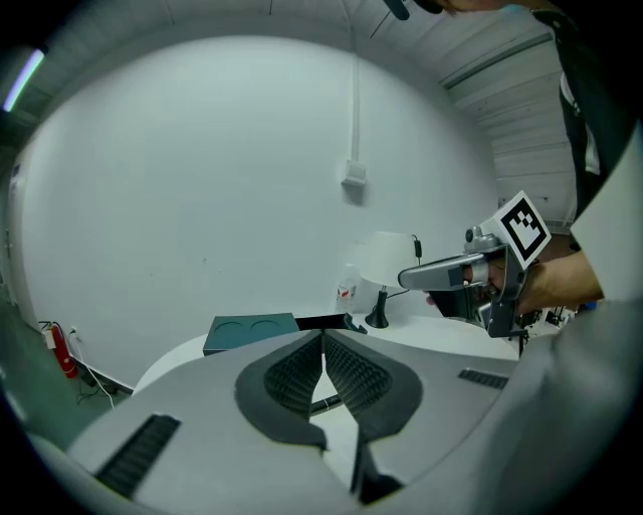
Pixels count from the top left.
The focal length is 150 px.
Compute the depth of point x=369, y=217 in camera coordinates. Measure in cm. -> 59.2
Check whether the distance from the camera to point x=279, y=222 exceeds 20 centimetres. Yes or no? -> Yes.
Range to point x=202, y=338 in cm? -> 36.5
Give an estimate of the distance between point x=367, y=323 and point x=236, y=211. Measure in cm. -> 63.8
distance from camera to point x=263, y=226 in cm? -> 49.3
